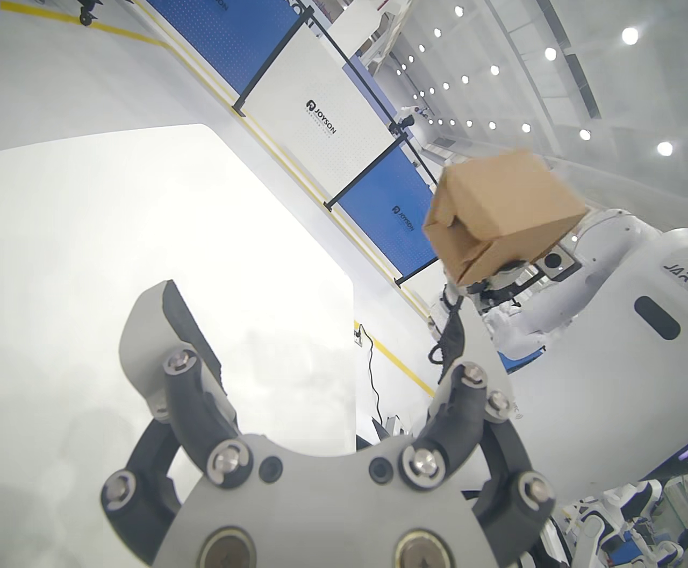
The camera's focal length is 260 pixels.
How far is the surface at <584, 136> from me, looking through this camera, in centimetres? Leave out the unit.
410
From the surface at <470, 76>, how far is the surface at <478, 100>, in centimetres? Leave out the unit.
52
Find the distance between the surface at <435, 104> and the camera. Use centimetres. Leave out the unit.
603
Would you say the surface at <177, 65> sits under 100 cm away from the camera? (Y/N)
N.
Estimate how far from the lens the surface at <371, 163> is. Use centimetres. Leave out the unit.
281
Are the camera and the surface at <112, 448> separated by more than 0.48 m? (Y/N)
N.
